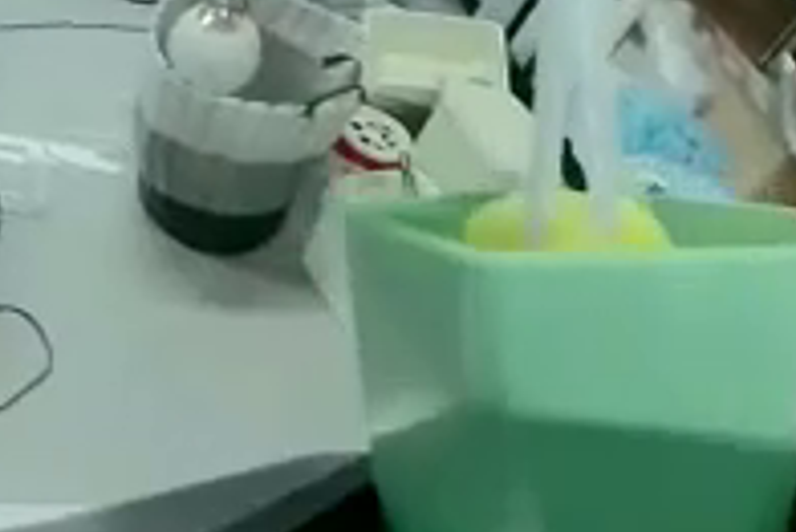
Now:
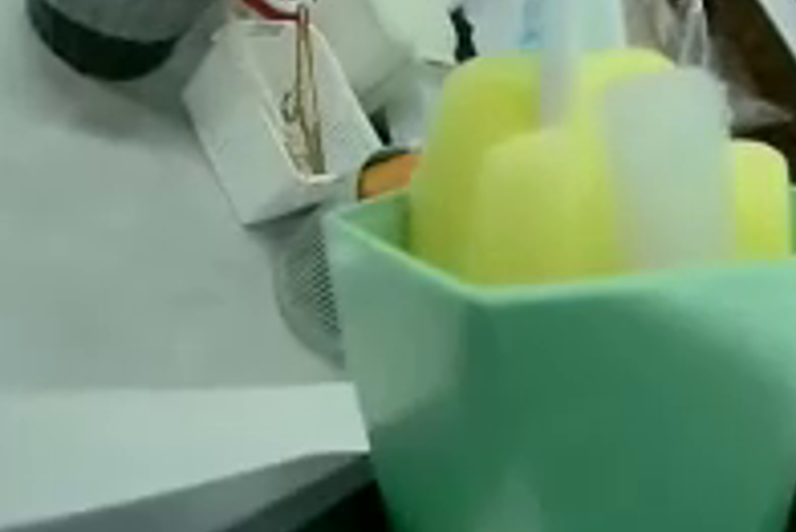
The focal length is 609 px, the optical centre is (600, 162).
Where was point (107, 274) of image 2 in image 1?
[252, 443]
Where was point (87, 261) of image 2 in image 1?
[230, 434]
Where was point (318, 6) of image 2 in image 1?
[417, 149]
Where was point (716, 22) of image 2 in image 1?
out of view
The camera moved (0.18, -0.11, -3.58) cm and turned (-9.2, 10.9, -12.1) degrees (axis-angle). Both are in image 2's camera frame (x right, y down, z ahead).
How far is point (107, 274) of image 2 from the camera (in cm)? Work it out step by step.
Same point in image 1: (252, 443)
Lens distortion: too large to triangulate
Depth: about 81.7 cm
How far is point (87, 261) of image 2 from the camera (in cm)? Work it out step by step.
Same point in image 1: (230, 434)
Lens distortion: too large to triangulate
Depth: about 79.4 cm
